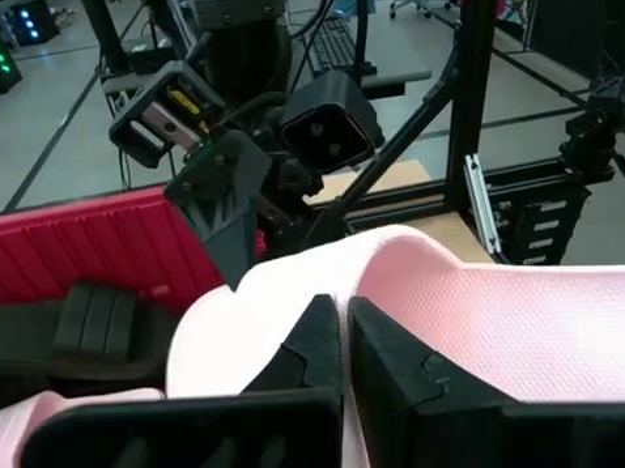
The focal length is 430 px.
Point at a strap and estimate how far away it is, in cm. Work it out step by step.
Location: (98, 310)
Opposite edges: (60, 319), (131, 329)
Size in pixels = sqrt((131 - 60)**2 + (329 - 319)**2) = 72 px
Actual size ~ 7.5 cm
Depth = focal length * actual size / size in pixels = 430 * 7.5 / 72 = 44.8 cm
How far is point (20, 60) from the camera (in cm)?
494.1
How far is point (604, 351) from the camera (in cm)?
15.2
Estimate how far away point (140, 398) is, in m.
0.45
